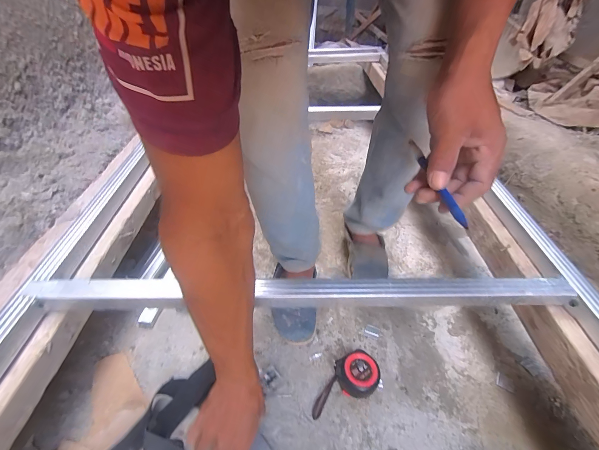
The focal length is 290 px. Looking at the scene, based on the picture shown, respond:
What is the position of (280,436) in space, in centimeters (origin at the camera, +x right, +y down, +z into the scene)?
(-3.1, 33.9, 45.9)

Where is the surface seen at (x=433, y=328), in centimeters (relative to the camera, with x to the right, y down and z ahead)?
(28.7, 22.1, 61.4)

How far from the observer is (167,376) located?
51.3 centimetres

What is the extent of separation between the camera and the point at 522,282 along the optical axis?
1.331ft

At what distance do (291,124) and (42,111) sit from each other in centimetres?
61.1

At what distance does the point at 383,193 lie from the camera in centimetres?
53.5

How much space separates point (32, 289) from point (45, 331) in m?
0.058

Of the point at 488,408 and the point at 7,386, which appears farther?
the point at 488,408

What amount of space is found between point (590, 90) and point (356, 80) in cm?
93.7

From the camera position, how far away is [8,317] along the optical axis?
35.3cm

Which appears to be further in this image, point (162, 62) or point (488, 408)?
point (488, 408)

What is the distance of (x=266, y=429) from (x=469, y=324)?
470mm

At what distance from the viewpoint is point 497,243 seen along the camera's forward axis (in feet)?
1.688

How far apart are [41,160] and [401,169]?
703 millimetres

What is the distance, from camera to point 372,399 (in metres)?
0.508

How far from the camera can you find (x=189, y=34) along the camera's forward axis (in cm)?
14.4

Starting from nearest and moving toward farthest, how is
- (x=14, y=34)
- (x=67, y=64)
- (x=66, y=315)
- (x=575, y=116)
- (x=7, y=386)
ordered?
(x=7, y=386), (x=66, y=315), (x=14, y=34), (x=67, y=64), (x=575, y=116)

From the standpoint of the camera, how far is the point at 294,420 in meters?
0.479

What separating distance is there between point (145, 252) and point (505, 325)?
83.5 centimetres

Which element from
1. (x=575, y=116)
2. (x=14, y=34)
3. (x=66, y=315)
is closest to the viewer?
(x=66, y=315)

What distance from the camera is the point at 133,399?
1.575 ft

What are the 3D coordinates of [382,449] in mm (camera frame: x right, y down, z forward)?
(132, 358, 456)

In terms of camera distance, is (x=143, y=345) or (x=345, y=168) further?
(x=345, y=168)
